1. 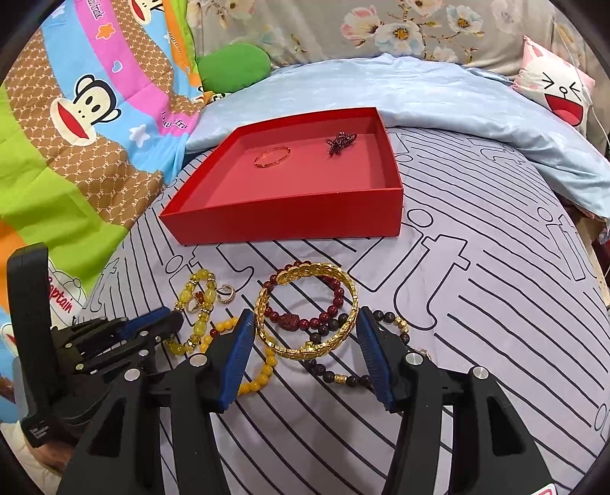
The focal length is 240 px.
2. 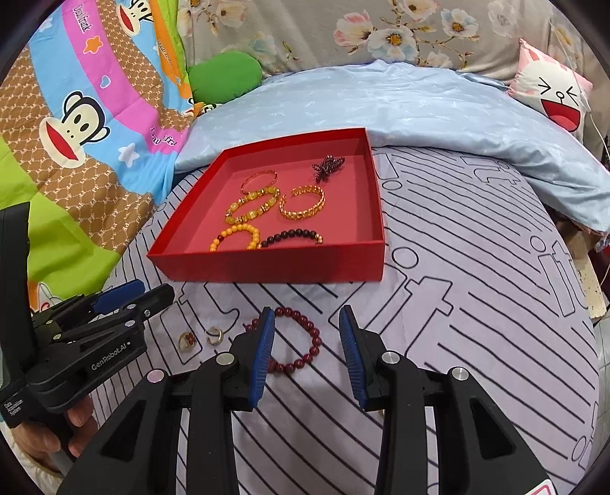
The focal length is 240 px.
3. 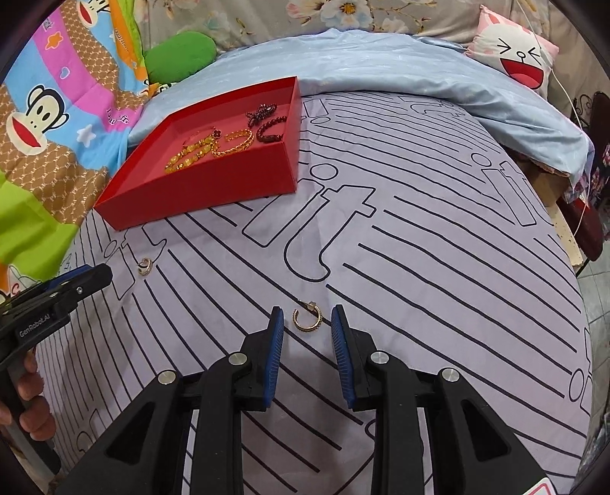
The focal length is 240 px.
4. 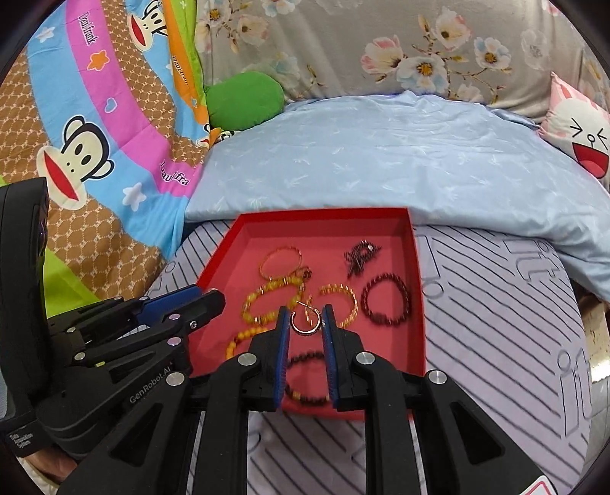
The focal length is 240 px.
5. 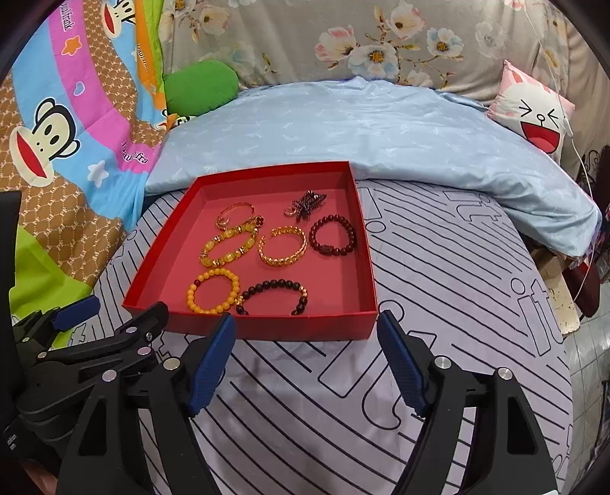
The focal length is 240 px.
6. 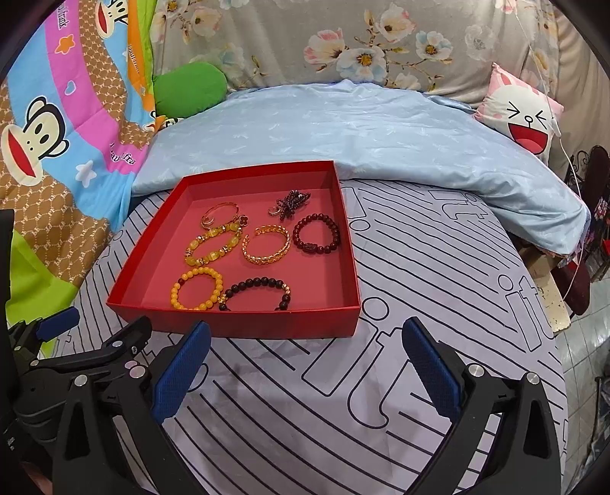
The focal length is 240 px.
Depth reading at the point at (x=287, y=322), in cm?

16.9 cm

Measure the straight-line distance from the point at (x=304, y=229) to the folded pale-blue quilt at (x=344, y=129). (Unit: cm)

29.8 cm

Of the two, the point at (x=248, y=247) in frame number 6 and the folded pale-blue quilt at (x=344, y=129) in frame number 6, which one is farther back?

The folded pale-blue quilt at (x=344, y=129) in frame number 6

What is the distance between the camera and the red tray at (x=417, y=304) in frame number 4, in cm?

19.4 cm

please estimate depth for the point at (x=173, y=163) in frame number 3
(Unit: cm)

28.4 cm

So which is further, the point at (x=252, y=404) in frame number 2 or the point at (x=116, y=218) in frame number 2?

The point at (x=116, y=218) in frame number 2

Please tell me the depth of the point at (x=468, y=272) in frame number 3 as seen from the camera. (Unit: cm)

13.1 cm

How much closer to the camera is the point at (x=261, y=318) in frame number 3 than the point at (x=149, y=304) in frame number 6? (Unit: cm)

8.2 cm

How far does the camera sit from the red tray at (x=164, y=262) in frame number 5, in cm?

25.8 cm

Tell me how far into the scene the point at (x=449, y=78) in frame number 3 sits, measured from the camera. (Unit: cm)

27.6 cm

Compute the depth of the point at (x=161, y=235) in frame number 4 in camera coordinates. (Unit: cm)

39.8 cm

